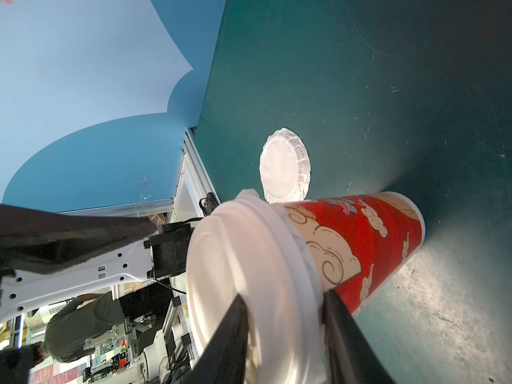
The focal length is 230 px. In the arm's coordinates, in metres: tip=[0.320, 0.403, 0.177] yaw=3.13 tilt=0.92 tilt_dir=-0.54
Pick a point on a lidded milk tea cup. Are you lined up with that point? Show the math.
Lidded milk tea cup: pixel (371, 240)
Spot straight below the gripper: (411, 239)
Offset right in the picture ~ 0.008 m (measured in the arm's xy plane; from this camera angle, the point appears left of the landing spot)
Offset up in the picture ~ 0.017 m
Picture right, in the arm's axes = (cos(yaw), sin(yaw)) = (cos(3.13), sin(3.13)) = (-1.000, 0.012)
Picture up, in the arm's axes = (-sin(yaw), cos(yaw)) = (-0.012, -1.000)
Move = offset right * picture right + offset up * picture up = 0.008 * (-1.000, 0.012) + 0.017 * (-0.012, -1.000) = (-0.008, -0.017) m
Target = tip + move = (0.320, 0.403) + (-0.008, -0.017) = (0.312, 0.386) m
Length of the move = sqrt((-0.008)**2 + (-0.017)**2) = 0.019 m
Lined up (within 0.02 m)? 0.019 < 0.02, so yes
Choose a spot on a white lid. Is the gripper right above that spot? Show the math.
White lid: pixel (230, 262)
Spot straight below the gripper: (411, 239)
Offset right in the picture ~ -0.007 m
Offset up in the picture ~ 0.021 m (measured in the arm's xy plane; from this camera angle, the point appears below the landing spot)
Picture right, in the arm's axes = (cos(yaw), sin(yaw)) = (cos(3.13), sin(3.13)) = (-1.000, 0.012)
Picture up, in the arm's axes = (-sin(yaw), cos(yaw)) = (-0.012, -1.000)
Move = offset right * picture right + offset up * picture up = -0.007 * (-1.000, 0.012) + 0.021 * (-0.012, -1.000) = (0.007, -0.021) m
Target = tip + move = (0.320, 0.403) + (0.007, -0.021) = (0.327, 0.382) m
Length of the move = sqrt(0.007**2 + (-0.021)**2) = 0.022 m
Lined up (within 0.02 m)? 0.022 >= 0.02, so no
